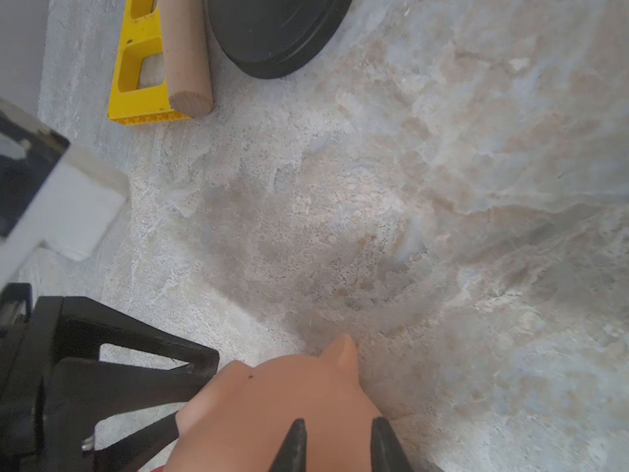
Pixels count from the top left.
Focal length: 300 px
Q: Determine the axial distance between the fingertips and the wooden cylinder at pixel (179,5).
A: ~8.2 in
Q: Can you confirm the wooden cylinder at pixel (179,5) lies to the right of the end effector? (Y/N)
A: N
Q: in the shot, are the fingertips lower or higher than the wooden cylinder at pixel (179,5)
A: lower
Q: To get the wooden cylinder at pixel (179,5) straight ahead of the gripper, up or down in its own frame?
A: up
